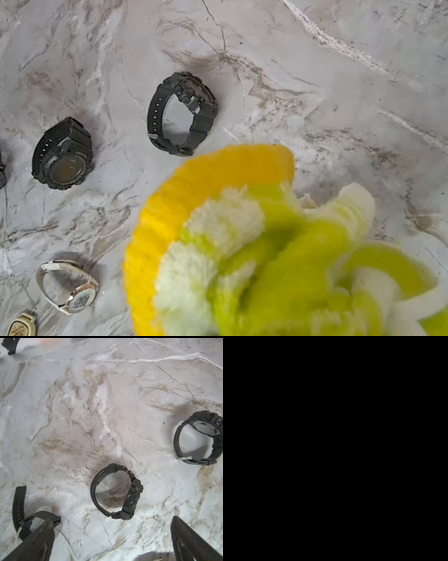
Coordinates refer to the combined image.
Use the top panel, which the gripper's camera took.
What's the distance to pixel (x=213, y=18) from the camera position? 45.4 centimeters
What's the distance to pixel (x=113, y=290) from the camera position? 43.8 centimeters
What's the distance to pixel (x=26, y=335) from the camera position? 46.2 centimeters
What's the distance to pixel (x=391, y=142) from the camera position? 34.9 centimeters
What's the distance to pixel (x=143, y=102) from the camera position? 47.2 centimeters
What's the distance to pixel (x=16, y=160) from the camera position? 53.6 centimeters
